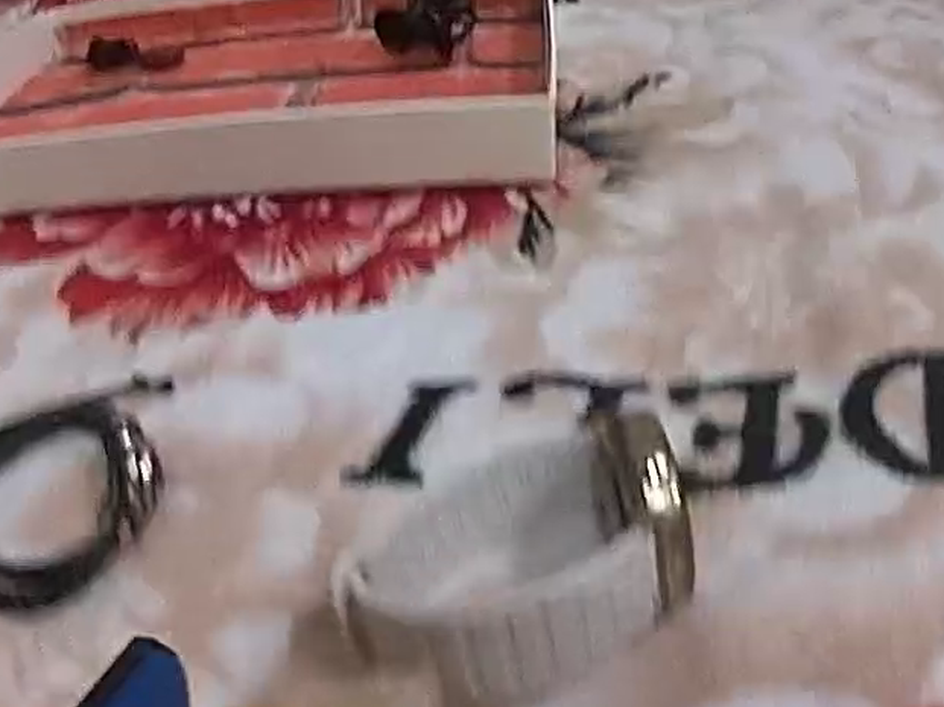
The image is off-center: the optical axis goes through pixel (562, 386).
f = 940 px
What translation vector, in centimeters, points from the camera to the white-strap watch? Axes: x right, y up, z backward.
(-0.6, -4.1, -16.0)
